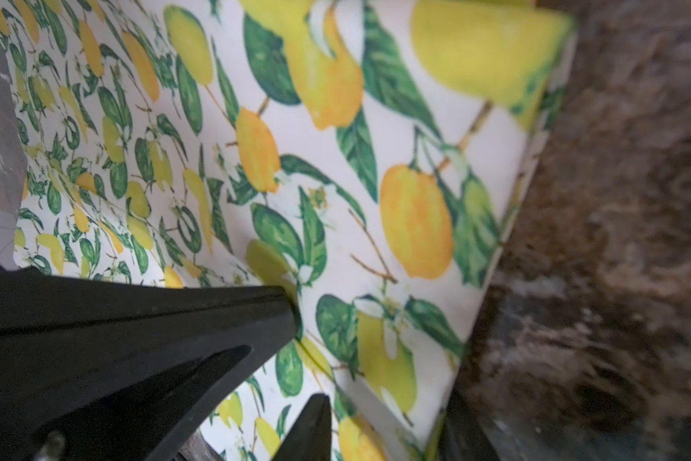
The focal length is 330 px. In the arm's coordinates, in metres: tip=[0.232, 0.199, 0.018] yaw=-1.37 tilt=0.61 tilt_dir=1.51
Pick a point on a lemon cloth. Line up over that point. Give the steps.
Lemon cloth: pixel (290, 130)
Spot straight below the gripper: (386, 409)
Error right in the image ≈ -0.027 m
Error up in the image ≈ 0.073 m
Image right, in the arm's axes = (cos(yaw), sin(yaw)) = (cos(-1.37), sin(-1.37)) = (0.199, -0.980)
Image up, in the arm's axes = (-sin(yaw), cos(yaw)) = (0.980, 0.199)
Move = error right × image right + error up × image up = -0.027 × (0.199, -0.980) + 0.073 × (0.980, 0.199) = (0.066, 0.041) m
New position = tip + move = (0.232, 0.199) + (0.066, 0.041) = (0.298, 0.240) m
Distance to move = √(0.066² + 0.041²) = 0.078 m
Lined up to begin with (within 0.02 m)? 0.078 ≥ 0.02, so no
